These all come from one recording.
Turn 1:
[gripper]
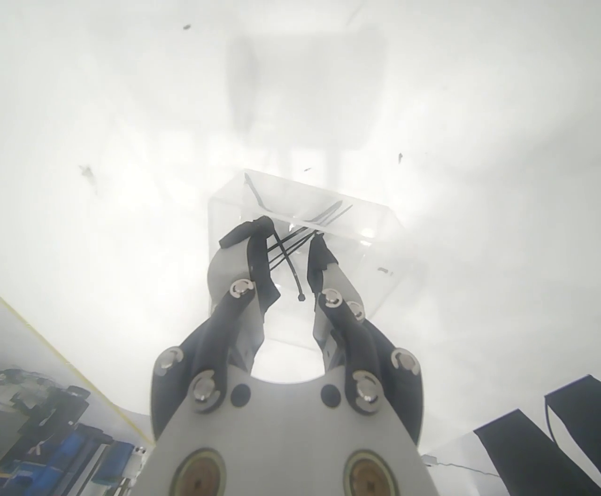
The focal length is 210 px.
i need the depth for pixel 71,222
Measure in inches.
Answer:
approx. 6.4 in
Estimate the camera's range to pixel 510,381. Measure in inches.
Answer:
approx. 8.1 in
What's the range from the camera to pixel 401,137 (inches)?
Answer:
approx. 4.1 in
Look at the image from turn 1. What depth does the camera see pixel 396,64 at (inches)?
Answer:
approx. 3.5 in
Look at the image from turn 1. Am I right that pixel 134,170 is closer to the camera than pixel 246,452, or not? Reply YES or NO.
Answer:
NO
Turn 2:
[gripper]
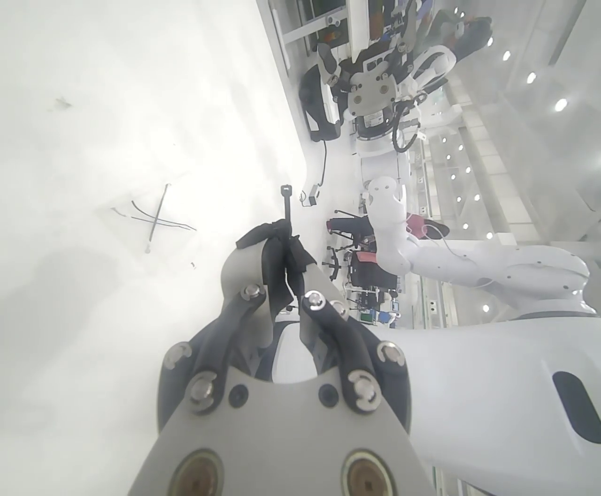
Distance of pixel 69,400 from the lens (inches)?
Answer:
approx. 7.7 in
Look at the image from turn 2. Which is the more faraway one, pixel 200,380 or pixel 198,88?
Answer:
pixel 198,88
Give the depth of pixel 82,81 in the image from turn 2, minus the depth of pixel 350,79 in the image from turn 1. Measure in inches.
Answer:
4.2 in
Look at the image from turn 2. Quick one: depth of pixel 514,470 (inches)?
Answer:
approx. 10.9 in
